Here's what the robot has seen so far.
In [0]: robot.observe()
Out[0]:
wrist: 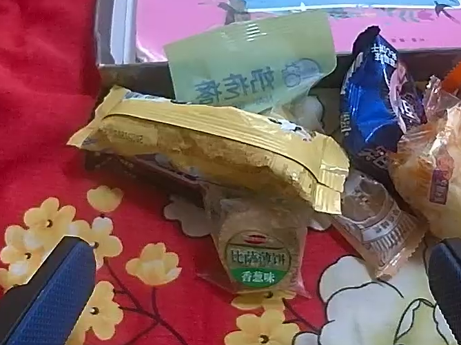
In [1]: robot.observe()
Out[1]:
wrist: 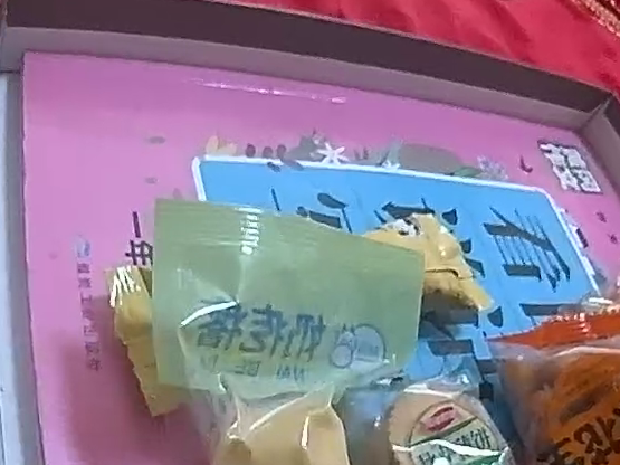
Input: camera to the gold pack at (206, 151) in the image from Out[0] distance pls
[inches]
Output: 6.2 in
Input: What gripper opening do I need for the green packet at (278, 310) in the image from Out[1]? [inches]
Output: 1.7 in
